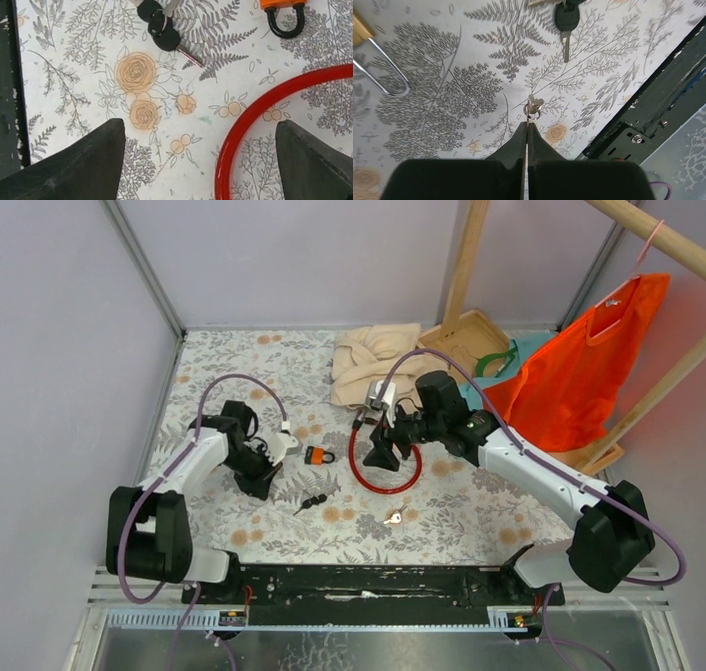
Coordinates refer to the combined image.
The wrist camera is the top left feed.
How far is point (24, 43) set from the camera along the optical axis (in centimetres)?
38.3

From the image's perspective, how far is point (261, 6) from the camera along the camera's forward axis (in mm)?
326

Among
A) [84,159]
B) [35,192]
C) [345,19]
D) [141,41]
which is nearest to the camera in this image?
[35,192]

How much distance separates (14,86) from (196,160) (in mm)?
194

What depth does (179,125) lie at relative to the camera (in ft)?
1.107

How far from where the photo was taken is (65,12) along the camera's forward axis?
38.0 cm

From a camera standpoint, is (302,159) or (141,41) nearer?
(302,159)

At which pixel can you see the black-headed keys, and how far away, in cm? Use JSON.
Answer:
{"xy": [158, 26], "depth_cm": 34.5}

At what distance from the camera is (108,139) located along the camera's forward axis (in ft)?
0.407

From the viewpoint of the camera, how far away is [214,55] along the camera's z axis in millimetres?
341

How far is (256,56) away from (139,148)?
13.5cm

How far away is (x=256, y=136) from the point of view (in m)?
0.322

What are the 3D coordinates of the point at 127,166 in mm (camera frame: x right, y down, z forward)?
(-43, 60, 341)

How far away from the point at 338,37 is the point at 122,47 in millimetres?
200

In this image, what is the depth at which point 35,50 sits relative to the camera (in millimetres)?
379

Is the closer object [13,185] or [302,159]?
[13,185]

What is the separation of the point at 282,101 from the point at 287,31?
64mm

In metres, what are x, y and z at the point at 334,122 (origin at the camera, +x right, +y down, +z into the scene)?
(0.135, 0.019, 0.311)
